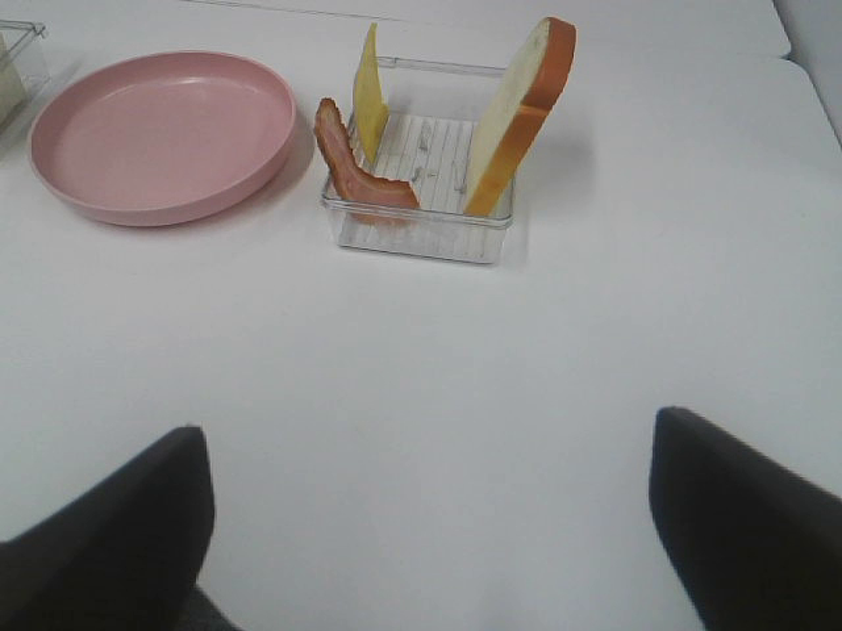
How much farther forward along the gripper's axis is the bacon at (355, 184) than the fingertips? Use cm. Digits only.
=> 36
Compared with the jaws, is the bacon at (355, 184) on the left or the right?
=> left
